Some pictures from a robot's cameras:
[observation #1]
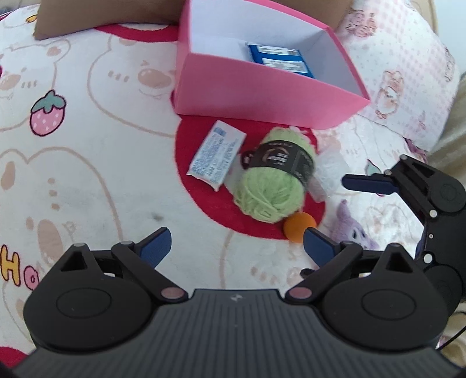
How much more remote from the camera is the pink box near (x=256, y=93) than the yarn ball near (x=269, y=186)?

Approx. 1.3 inches.

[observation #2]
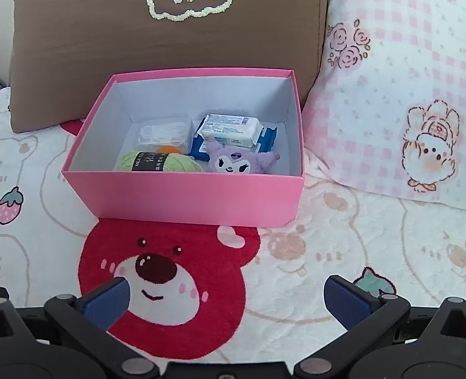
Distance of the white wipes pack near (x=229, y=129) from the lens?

Approx. 16.9 inches.

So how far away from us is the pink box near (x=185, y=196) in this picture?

Approx. 13.3 inches.

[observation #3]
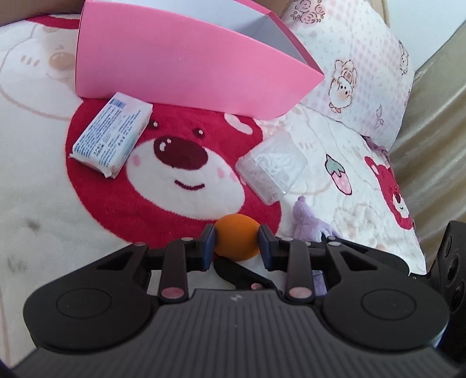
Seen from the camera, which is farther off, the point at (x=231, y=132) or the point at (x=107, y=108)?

The point at (x=231, y=132).

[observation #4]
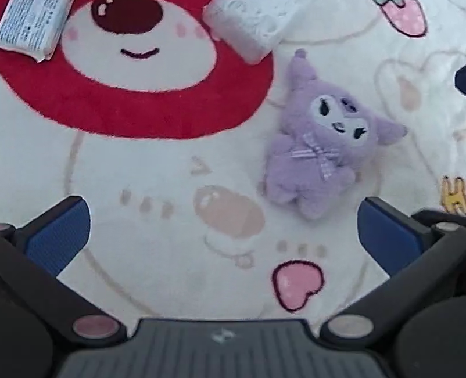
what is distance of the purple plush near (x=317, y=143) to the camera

Approx. 11.6 inches.

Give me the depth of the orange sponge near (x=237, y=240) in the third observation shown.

Approx. 5.7 inches.

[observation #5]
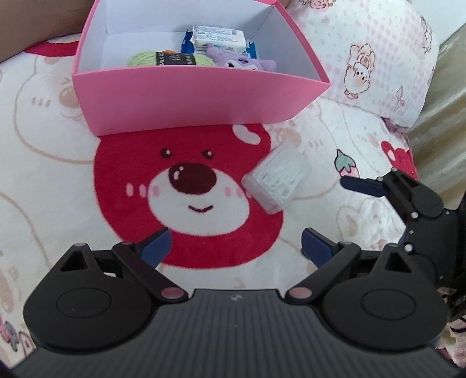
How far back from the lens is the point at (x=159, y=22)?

Approx. 10.6 inches.

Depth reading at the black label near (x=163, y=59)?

Approx. 7.5 inches.

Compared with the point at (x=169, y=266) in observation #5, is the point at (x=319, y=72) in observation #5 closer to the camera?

Nope.

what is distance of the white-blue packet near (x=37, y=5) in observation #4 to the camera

Approx. 10.2 inches.

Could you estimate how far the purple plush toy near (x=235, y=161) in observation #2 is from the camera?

Approx. 15.4 inches.

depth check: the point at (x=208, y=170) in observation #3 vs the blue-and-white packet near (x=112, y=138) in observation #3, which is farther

The point at (x=208, y=170) in observation #3.

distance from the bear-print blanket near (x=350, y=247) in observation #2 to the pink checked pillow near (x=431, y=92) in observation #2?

Approx. 9.9 inches.

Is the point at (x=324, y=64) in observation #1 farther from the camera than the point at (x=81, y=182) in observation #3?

Yep.

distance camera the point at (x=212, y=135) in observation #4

Approx. 12.0 inches.

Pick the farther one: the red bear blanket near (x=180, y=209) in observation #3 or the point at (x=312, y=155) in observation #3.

The point at (x=312, y=155) in observation #3.

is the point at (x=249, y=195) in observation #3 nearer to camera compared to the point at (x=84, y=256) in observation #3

Nope.

